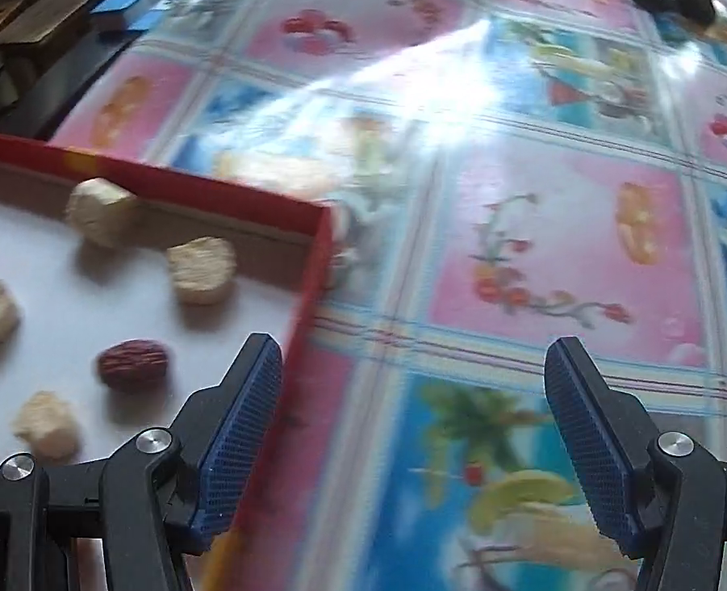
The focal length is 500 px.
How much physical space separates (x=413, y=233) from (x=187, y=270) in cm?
10.0

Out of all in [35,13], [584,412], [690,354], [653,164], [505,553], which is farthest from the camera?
[35,13]

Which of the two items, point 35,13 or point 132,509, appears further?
point 35,13

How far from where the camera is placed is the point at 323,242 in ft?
0.591

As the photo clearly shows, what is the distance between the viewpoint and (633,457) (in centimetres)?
7.3

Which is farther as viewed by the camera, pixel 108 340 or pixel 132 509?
pixel 108 340

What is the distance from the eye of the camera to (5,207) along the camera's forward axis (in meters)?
0.223

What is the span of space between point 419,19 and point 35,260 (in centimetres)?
28.9

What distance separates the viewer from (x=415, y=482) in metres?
0.167

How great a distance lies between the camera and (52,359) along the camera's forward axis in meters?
0.180

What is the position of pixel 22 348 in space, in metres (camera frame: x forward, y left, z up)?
(0.181, 0.150, -0.028)

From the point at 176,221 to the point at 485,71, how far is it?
0.688 ft

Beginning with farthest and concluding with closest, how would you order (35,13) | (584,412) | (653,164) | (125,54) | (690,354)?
1. (35,13)
2. (125,54)
3. (653,164)
4. (690,354)
5. (584,412)

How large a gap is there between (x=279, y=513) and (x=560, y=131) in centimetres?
24.1

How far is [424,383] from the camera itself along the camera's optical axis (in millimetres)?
186

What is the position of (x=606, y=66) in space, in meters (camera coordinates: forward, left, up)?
(0.293, -0.170, 0.158)

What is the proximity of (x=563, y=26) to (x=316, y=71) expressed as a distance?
200 mm

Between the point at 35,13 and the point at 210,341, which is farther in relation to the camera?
the point at 35,13

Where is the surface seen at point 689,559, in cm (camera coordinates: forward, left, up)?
(5.0, -4.2, -3.8)

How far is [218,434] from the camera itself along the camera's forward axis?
0.286 feet

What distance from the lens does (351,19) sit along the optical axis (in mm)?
299

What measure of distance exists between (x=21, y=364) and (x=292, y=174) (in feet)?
0.527

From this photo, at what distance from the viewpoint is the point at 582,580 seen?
143 millimetres
